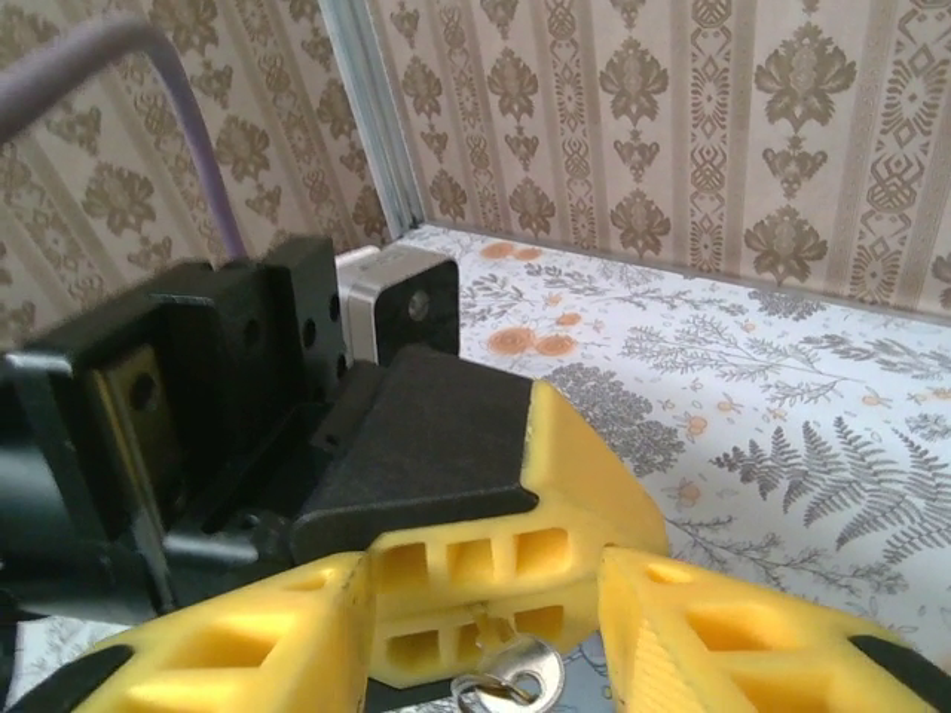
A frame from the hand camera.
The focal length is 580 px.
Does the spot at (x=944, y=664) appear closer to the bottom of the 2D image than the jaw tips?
yes

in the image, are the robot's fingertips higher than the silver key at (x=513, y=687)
yes

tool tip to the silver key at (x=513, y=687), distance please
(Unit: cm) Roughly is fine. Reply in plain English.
roughly 3 centimetres

